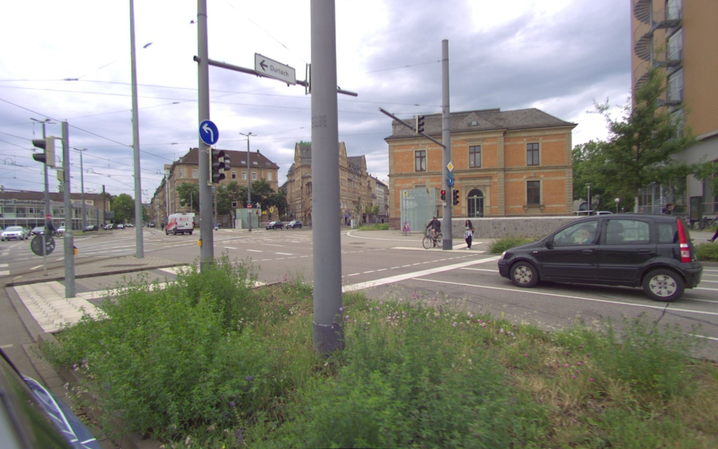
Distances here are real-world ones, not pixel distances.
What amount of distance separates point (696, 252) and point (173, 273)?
38.4 ft

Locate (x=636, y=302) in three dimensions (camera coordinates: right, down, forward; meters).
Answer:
(4.60, 1.25, 6.07)

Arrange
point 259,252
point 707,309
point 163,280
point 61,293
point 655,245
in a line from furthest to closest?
point 259,252, point 163,280, point 61,293, point 655,245, point 707,309

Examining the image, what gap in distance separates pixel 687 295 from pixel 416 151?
3951cm

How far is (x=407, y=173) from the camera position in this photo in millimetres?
44770

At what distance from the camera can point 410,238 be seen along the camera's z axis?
2945cm

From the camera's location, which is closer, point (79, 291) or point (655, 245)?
point (655, 245)

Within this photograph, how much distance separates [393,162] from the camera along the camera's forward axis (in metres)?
45.2

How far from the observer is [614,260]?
6739mm

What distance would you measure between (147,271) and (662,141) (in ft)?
58.6

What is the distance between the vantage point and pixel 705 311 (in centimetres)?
540

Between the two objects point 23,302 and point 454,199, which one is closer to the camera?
point 23,302

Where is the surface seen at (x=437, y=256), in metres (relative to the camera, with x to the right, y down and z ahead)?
(3.70, 1.43, 16.46)

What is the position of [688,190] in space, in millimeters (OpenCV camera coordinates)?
(30231, -2868, 33660)

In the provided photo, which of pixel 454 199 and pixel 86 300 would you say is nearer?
pixel 86 300

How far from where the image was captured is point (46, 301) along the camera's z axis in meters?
7.21

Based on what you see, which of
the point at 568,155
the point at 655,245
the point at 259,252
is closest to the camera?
the point at 655,245

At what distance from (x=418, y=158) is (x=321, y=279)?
37.5 meters

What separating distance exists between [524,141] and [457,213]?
34.7ft

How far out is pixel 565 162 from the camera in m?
40.2

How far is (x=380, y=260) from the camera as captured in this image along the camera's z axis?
586 inches

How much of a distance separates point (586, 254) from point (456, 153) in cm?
3723

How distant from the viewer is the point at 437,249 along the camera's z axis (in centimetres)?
2043
